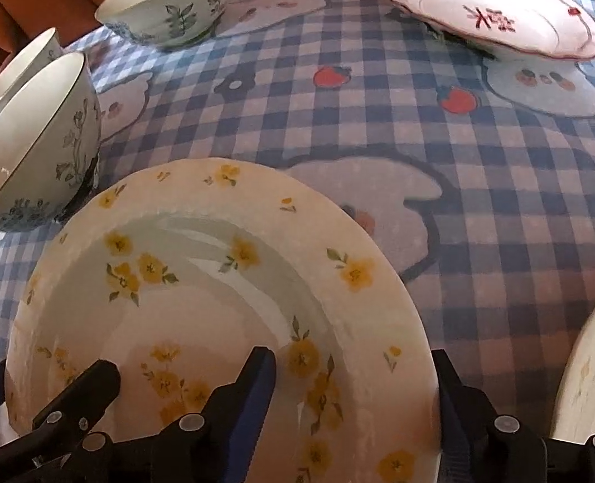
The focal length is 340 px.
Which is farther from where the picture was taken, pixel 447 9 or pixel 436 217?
pixel 447 9

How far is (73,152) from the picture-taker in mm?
154

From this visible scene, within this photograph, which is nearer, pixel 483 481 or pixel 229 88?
pixel 483 481

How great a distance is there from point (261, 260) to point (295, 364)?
4.0cm

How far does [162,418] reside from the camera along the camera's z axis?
128 millimetres

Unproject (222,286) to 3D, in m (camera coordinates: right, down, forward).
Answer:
(-0.032, 0.018, 0.141)

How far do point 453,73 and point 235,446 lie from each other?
0.731ft

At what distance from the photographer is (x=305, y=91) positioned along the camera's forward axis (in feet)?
0.642

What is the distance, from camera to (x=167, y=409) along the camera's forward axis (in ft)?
0.424

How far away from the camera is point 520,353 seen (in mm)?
113

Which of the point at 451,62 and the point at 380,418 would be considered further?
the point at 451,62

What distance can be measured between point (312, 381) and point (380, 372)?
3.0cm

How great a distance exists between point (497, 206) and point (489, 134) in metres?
0.047

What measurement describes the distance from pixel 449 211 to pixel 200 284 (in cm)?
11.6

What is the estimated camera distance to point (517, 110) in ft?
0.532

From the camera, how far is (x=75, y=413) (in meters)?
0.101

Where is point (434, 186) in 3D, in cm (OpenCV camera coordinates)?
(6.4, -2.7, 15.2)

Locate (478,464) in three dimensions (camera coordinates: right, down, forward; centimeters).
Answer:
(4.0, 5.1, 5.8)

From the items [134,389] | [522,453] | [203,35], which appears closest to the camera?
[522,453]

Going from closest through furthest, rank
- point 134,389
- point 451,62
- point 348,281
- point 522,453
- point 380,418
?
point 522,453
point 380,418
point 348,281
point 134,389
point 451,62

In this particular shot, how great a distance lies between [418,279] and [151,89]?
23.7 cm

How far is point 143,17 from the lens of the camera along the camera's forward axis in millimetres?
190

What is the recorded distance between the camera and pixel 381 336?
9.8 centimetres
